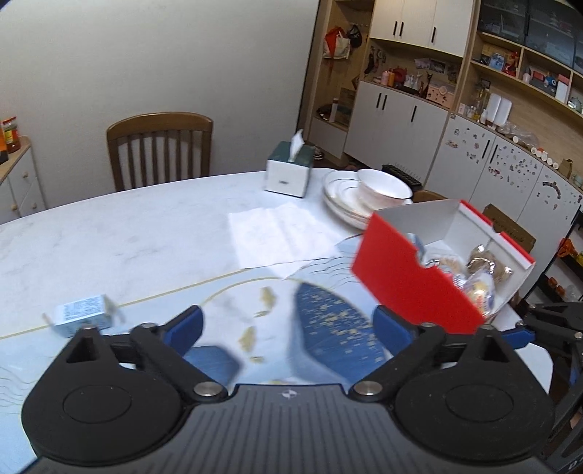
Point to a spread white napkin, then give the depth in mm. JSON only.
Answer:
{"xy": [281, 233], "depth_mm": 455}

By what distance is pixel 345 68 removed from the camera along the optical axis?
2482 millimetres

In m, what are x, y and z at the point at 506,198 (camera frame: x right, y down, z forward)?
(1.493, -0.306, 1.412)

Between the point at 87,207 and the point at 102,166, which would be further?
the point at 102,166

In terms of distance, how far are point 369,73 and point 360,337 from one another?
105.99 inches

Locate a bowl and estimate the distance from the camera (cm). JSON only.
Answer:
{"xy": [368, 197], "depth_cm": 48.1}

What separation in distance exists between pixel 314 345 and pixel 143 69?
3.632 ft

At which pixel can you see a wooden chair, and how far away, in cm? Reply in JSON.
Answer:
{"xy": [160, 150], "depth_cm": 103.6}

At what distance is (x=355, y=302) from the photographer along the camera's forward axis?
367 mm

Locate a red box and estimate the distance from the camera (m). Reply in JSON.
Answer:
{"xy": [412, 277], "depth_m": 0.311}

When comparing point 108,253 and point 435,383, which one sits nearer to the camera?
point 435,383

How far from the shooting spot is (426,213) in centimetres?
43.3

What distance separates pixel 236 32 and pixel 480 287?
1.213 meters

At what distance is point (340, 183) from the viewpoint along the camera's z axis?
0.559 m

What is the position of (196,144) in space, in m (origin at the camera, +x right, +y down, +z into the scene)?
(-0.390, -0.419, 1.066)

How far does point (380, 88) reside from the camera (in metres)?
2.086

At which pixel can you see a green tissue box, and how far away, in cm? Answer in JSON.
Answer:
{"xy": [290, 170], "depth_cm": 53.6}

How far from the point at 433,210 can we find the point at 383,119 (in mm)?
2090

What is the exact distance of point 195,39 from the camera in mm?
822

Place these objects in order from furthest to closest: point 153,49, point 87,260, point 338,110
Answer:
1. point 338,110
2. point 153,49
3. point 87,260

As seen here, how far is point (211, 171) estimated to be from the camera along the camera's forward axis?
1258 millimetres

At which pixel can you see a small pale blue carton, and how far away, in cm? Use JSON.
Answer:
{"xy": [82, 315], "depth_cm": 23.6}

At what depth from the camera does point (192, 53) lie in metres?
0.856
